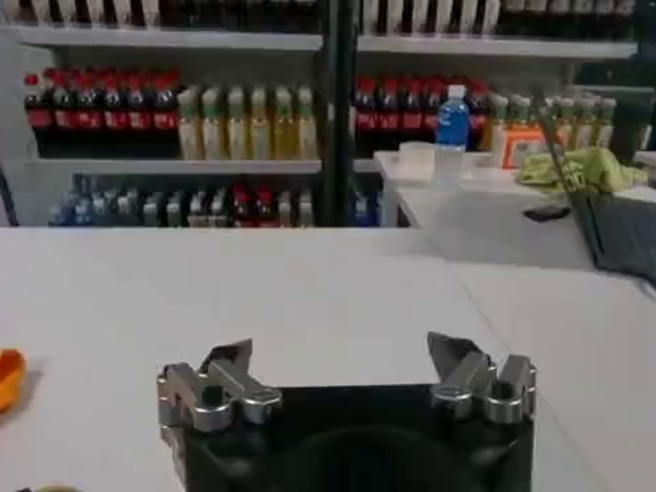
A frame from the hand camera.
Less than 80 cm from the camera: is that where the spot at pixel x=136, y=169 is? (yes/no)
No.
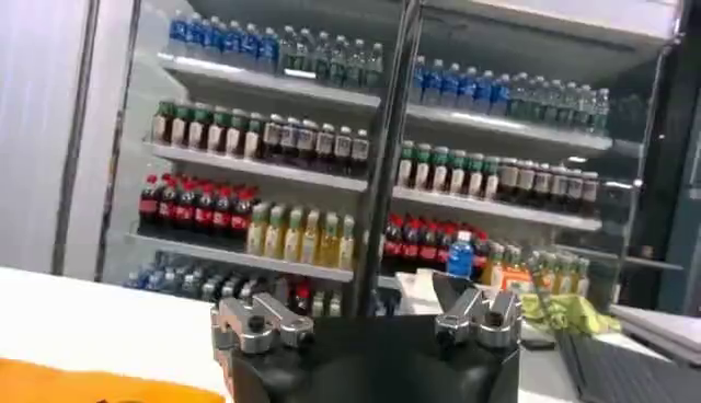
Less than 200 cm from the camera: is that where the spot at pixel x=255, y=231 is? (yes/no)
Yes.
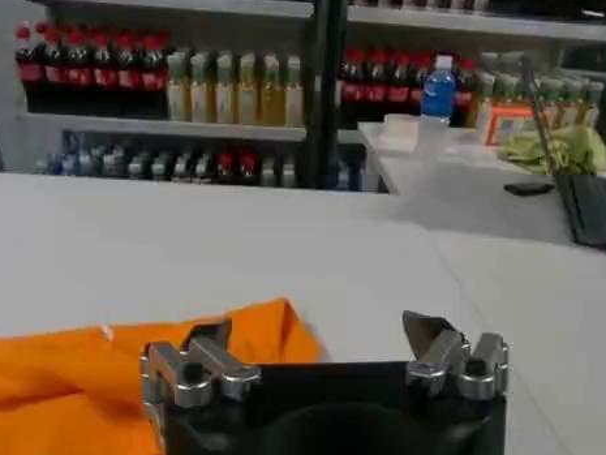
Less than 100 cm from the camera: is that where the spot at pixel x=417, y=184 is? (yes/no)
Yes.
